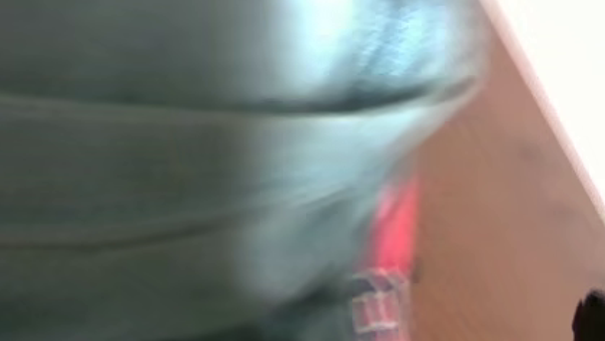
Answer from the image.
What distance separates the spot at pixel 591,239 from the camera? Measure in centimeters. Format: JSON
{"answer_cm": 51.1}
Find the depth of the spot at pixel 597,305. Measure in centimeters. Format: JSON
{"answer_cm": 8.4}
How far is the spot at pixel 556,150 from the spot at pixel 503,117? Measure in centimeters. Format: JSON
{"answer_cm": 12.3}
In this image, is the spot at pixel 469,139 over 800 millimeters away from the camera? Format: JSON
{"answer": false}
